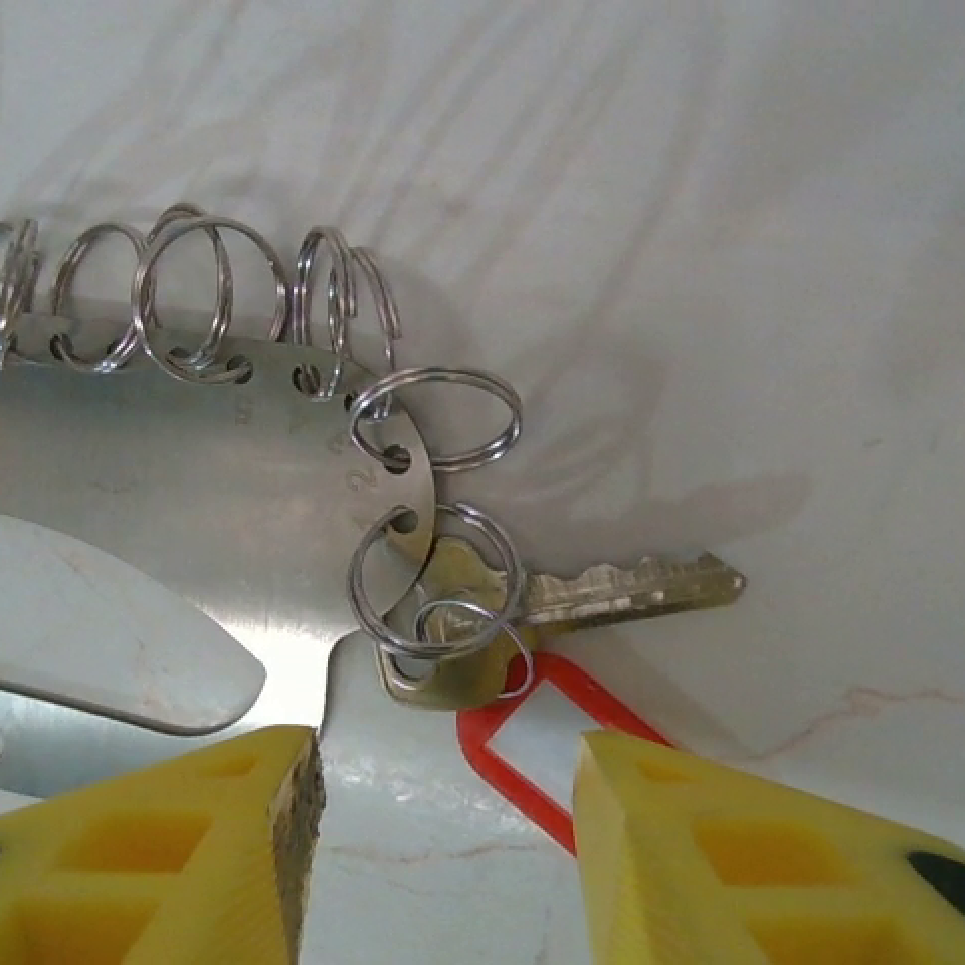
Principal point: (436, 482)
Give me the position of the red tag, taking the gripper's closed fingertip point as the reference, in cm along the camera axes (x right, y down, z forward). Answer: (1.1, 0.5, 2.4)
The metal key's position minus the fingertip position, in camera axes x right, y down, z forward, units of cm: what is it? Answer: (3.1, -1.9, 1.6)
